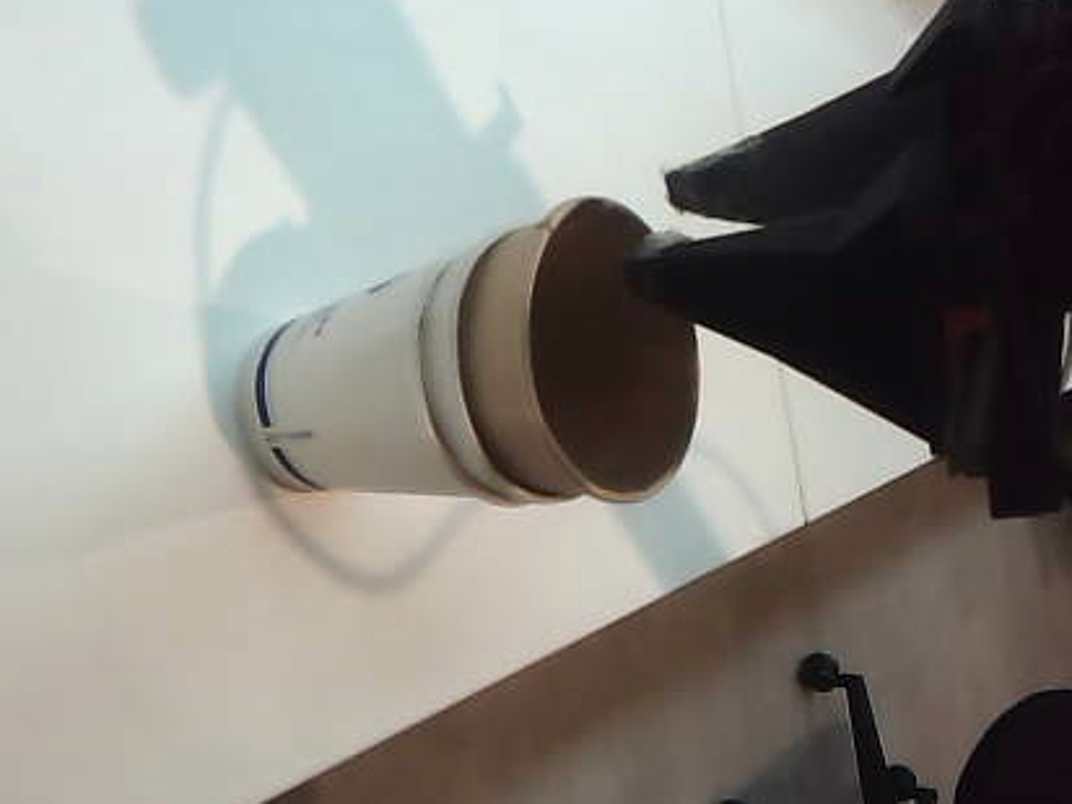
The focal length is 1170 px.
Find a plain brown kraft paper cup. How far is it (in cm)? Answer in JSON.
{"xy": [580, 372], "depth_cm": 32.6}
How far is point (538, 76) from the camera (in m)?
0.472
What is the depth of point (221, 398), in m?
0.344
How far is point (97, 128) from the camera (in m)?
0.321
